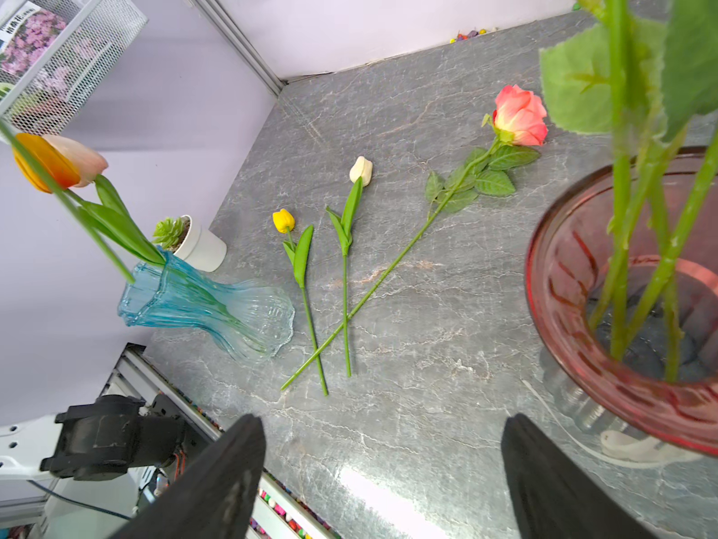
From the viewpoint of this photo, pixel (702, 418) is 8.9 cm away.
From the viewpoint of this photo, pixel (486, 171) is 37.6 cm away.
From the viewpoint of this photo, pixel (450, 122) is 46.2 cm away.
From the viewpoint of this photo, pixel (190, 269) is 35.9 cm away.
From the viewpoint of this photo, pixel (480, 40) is 49.7 cm away.
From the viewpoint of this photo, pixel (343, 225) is 47.8 cm away.
